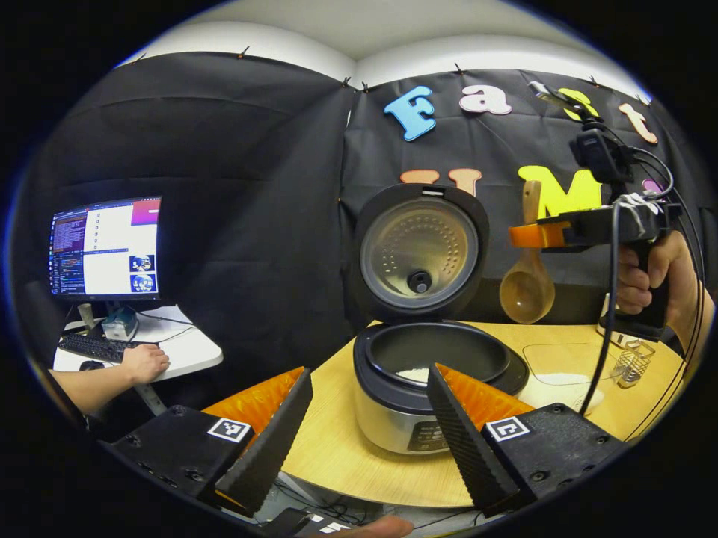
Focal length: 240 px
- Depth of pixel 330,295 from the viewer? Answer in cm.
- Approx. 100.3 cm
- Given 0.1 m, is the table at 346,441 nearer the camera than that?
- No
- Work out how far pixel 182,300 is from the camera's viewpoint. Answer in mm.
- Approx. 639 mm
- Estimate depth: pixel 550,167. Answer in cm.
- Approx. 52.9 cm
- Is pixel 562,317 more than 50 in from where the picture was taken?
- No
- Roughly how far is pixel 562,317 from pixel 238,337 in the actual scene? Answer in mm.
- Approx. 1195 mm
